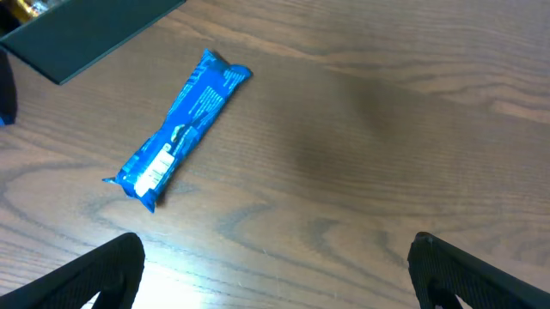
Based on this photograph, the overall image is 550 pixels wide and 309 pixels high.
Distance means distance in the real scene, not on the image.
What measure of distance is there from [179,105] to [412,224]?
285mm

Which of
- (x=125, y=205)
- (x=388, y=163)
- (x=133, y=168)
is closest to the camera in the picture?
(x=133, y=168)

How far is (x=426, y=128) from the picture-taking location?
343mm

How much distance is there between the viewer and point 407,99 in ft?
1.148

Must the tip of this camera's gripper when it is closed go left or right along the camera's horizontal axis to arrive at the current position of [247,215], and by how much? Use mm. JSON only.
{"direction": "left", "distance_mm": 26}

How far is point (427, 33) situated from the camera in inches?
14.79

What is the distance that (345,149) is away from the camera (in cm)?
32.7

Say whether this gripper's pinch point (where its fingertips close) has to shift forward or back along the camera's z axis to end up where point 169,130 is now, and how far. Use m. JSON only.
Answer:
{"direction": "forward", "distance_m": 0.179}

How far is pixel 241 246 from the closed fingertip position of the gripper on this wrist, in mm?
211

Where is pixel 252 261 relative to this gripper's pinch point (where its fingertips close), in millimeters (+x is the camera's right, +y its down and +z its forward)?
(-21, 79, 197)

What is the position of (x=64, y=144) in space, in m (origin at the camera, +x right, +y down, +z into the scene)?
(-0.226, -0.009, 0.300)

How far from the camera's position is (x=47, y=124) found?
0.304 m

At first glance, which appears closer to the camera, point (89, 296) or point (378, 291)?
point (89, 296)

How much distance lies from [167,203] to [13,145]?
0.579ft

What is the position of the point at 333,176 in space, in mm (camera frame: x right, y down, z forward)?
(70, 27, 319)

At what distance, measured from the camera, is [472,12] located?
1.281 feet

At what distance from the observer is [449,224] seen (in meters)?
0.318

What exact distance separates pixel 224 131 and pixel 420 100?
0.248 m

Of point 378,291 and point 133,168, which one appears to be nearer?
point 133,168

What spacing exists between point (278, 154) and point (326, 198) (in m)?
0.074

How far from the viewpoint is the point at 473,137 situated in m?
0.346

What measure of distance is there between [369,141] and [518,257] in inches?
8.45

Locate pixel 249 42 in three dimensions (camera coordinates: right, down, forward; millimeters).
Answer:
(-28, -139, 348)

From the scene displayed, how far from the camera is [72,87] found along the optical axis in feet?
1.034

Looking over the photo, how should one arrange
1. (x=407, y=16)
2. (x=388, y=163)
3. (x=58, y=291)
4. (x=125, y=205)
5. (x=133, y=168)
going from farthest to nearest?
(x=407, y=16)
(x=388, y=163)
(x=125, y=205)
(x=133, y=168)
(x=58, y=291)

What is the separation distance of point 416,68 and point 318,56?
0.130 metres

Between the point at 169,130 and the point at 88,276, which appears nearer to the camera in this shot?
the point at 88,276
